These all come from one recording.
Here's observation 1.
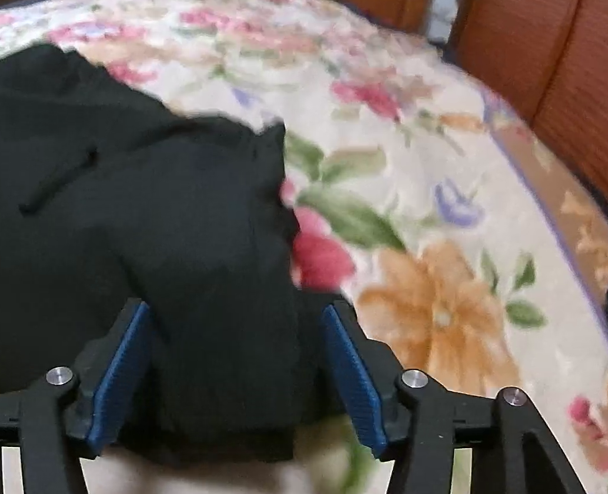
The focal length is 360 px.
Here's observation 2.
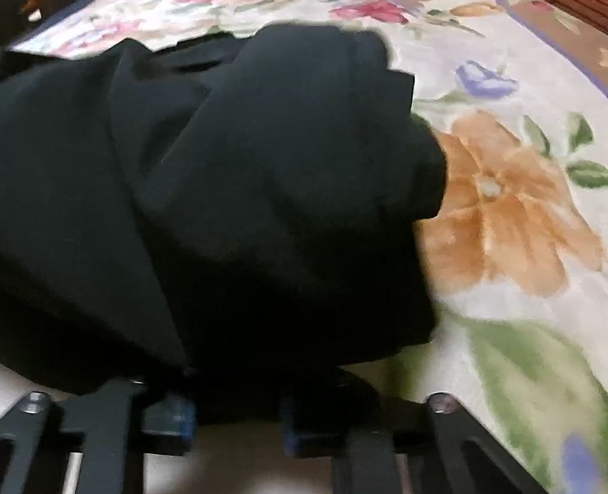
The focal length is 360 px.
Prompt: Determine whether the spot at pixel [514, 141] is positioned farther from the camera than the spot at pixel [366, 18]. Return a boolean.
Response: false

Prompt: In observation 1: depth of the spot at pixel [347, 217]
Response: around 30.3 centimetres

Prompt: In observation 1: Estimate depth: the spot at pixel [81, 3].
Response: around 67.0 centimetres

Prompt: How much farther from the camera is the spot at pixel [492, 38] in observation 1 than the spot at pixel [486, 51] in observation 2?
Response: 69.5 centimetres

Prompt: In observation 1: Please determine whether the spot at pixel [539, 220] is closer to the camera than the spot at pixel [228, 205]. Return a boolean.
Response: false

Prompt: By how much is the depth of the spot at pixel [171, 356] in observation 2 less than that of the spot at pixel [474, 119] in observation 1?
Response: 49.4 centimetres

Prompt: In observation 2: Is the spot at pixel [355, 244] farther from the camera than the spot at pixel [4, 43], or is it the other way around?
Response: the spot at pixel [4, 43]

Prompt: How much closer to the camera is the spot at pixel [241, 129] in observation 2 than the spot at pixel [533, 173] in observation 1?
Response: 39.5 centimetres

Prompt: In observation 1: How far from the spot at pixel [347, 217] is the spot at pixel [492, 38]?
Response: around 124.2 centimetres

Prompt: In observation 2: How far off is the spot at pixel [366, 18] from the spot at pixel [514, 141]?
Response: around 32.4 centimetres

